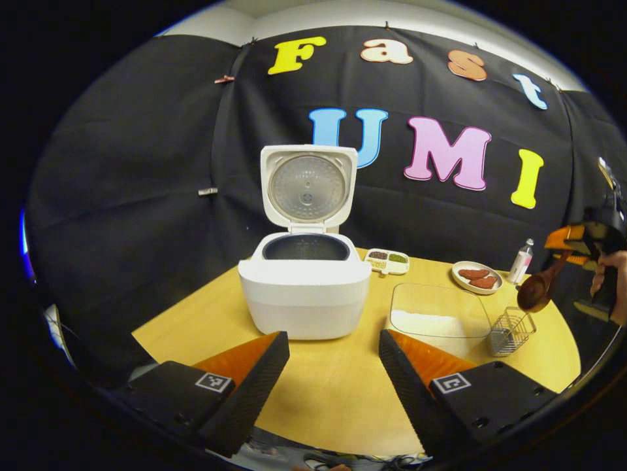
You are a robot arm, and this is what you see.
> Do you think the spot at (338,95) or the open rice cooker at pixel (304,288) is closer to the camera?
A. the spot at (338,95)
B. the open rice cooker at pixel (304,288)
B
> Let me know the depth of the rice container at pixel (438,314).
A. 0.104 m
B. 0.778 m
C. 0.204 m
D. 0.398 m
D
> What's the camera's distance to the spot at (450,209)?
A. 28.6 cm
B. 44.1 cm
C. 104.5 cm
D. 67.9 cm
D
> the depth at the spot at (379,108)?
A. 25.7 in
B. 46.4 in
A
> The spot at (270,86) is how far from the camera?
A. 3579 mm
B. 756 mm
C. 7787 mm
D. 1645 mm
B
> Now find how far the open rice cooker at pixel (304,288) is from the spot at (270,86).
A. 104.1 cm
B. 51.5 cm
A
